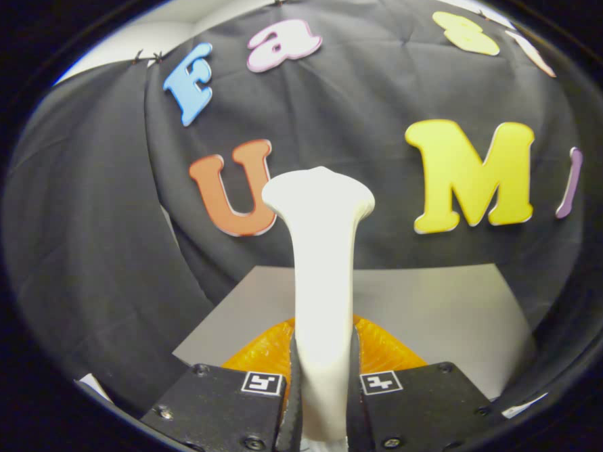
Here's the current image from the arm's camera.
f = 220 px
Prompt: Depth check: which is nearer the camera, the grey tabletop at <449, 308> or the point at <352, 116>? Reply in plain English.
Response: Between the grey tabletop at <449, 308> and the point at <352, 116>, the one closer to the camera is the grey tabletop at <449, 308>.

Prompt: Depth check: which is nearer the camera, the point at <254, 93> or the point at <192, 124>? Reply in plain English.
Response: Between the point at <254, 93> and the point at <192, 124>, the one closer to the camera is the point at <254, 93>.

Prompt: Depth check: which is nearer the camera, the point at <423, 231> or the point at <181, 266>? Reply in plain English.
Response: Between the point at <423, 231> and the point at <181, 266>, the one closer to the camera is the point at <423, 231>.

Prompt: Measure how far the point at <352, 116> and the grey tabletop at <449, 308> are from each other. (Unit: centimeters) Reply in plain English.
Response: In the real scene, the point at <352, 116> and the grey tabletop at <449, 308> are separated by 46.1 cm, point to point.

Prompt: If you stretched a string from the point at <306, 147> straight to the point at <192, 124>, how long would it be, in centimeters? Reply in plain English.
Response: Between the point at <306, 147> and the point at <192, 124>, the distance is 34.5 cm.

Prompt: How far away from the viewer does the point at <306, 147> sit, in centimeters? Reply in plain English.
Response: The point at <306, 147> sits 45.7 cm from the camera.

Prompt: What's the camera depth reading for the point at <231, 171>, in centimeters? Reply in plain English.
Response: The z-distance from the camera to the point at <231, 171> is 52.0 cm.

